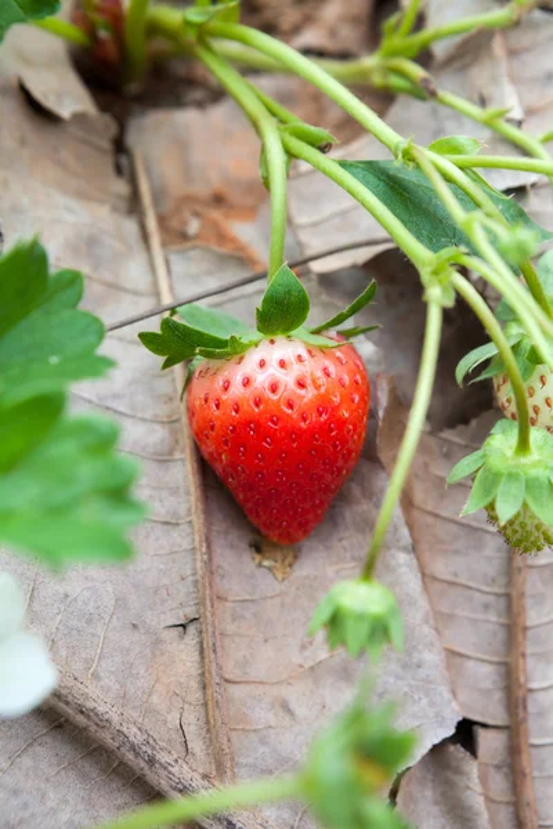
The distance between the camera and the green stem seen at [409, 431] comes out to twenty-one centimetres.
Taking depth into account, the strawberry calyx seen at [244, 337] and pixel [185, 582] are five centimetres apart.
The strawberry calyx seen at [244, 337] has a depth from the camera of twenty-six centimetres.
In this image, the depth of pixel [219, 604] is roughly twenty-seven centimetres.
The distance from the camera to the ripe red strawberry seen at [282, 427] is twenty-five centimetres.
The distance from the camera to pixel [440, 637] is twenty-eight centimetres.
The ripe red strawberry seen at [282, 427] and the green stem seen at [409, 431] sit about four centimetres from each other.
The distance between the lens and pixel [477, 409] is thirty centimetres.
